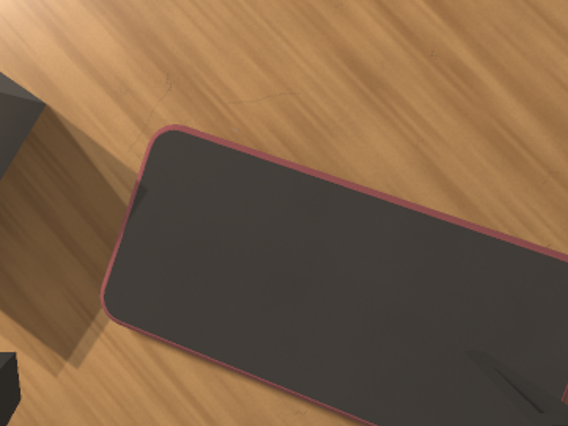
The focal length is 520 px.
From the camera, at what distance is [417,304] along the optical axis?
0.16m

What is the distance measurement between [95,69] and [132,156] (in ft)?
0.11

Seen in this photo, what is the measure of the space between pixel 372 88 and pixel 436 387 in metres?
0.09

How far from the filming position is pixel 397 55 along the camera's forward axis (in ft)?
0.53

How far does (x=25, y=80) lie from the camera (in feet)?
0.56

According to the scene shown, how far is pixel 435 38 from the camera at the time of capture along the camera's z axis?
16.1cm

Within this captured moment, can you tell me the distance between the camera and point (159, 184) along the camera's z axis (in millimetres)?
163

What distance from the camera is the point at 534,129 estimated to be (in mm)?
162

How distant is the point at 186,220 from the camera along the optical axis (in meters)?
0.16

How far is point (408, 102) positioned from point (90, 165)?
0.348 ft

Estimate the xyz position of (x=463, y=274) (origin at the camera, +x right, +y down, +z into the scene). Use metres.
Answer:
(0.051, 0.017, 0.158)

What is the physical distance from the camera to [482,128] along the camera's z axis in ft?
0.53

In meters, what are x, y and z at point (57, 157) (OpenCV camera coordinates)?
(-0.078, -0.019, 0.173)
